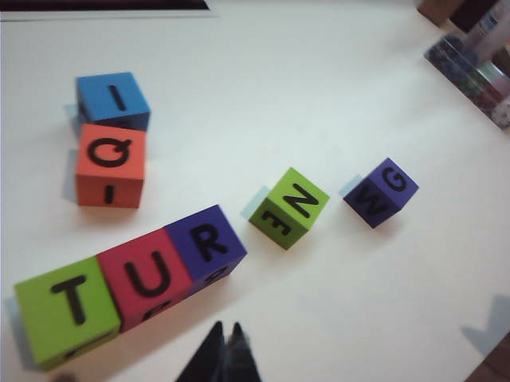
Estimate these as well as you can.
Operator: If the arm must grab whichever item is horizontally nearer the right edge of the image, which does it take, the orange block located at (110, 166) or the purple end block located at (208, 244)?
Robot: the purple end block
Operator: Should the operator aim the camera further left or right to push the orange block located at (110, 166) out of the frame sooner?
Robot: right
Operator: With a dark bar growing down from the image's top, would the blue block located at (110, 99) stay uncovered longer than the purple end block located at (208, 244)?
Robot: no
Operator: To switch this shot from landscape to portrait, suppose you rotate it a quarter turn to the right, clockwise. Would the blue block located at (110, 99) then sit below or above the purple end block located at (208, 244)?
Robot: above
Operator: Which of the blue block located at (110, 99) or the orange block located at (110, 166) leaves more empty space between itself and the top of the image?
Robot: the orange block
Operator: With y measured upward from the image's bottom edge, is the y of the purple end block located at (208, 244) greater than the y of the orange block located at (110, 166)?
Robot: no
